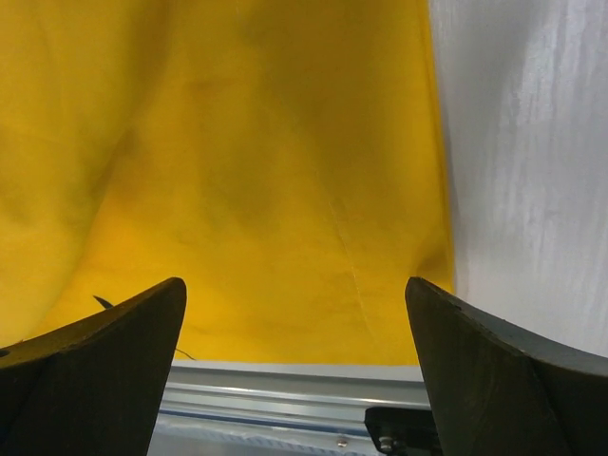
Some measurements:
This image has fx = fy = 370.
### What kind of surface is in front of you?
It is a pale, whitish-grey surface that looks like a tabletop.

### how far point 332,165 from the white dinner table at 531,142
Round it.
approx. 6 cm

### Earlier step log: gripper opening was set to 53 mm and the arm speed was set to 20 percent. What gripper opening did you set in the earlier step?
The gripper opening was set to 53 mm.

### Which one is closer to the lens, point 205,205 or the white dinner table at 531,142, in this image?
the white dinner table at 531,142

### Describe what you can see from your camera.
I'm looking at a large yellow sheet, apparently cloth, with soft folds and creases, lying on a pale surface. Two dark gripper fingers reach in from the lower corners, spread apart. Along the bottom there is a silvery, rail-like edge and a small black object near the right finger.

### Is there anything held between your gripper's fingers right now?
No, nothing appears to be held.

### Depth of point 332,165 from the viewer? Round it.
approx. 13 cm

